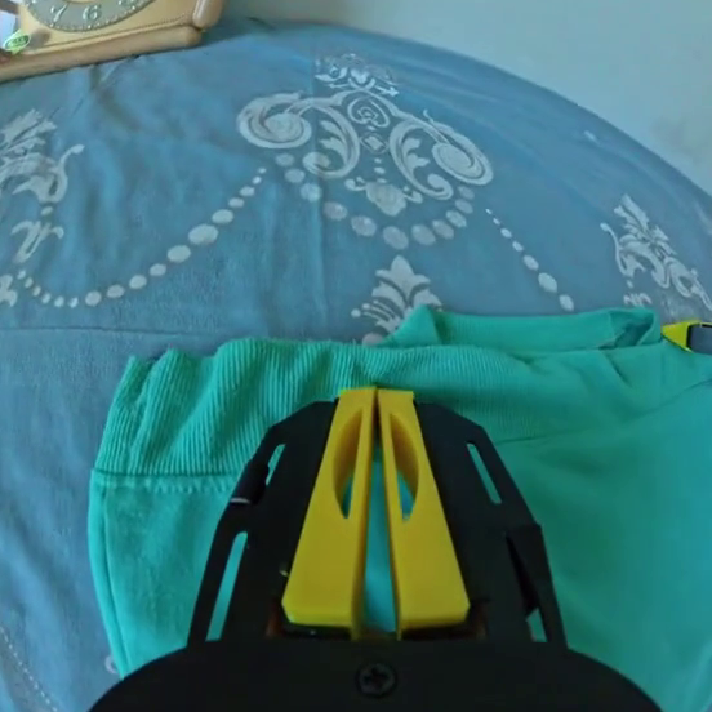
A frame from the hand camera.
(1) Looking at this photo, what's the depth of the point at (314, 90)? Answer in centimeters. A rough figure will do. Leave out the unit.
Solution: 36
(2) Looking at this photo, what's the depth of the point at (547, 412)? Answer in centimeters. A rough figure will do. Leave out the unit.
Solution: 23
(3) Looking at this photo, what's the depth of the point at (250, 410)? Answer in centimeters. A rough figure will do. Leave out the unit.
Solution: 18
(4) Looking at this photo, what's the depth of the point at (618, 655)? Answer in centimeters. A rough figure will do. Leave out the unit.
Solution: 16
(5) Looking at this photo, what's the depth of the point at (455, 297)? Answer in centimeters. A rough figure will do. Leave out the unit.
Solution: 27
